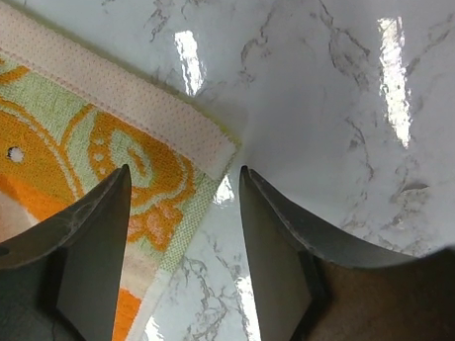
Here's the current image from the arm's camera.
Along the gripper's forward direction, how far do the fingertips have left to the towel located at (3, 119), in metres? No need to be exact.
0.03 metres
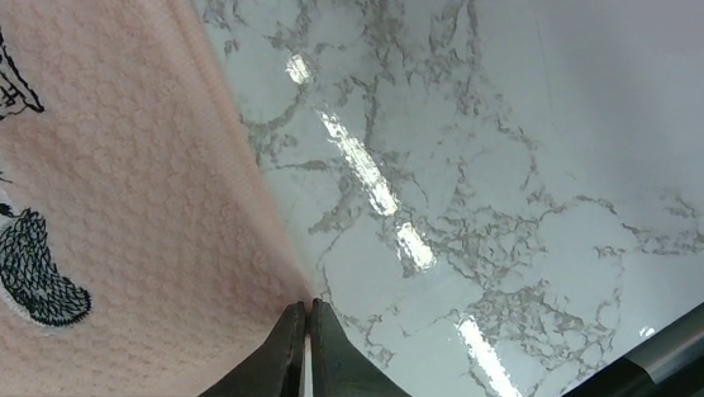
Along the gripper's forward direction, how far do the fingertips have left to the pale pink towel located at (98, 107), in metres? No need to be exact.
0.03 metres
